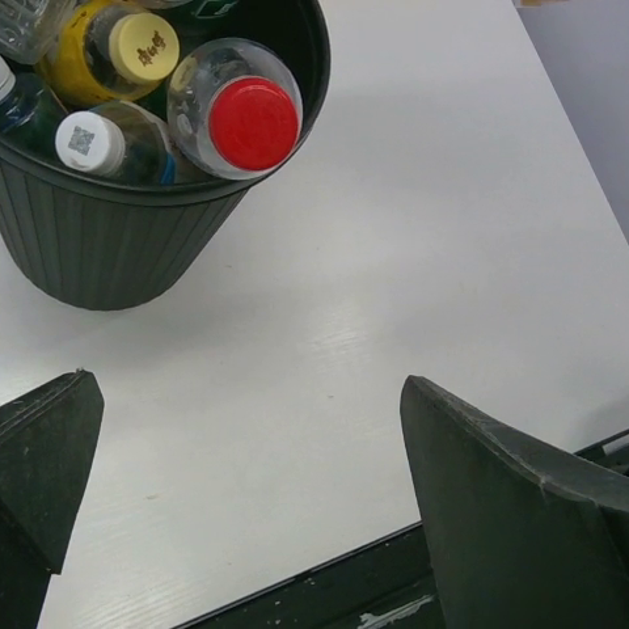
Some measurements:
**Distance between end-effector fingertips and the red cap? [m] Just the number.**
0.097

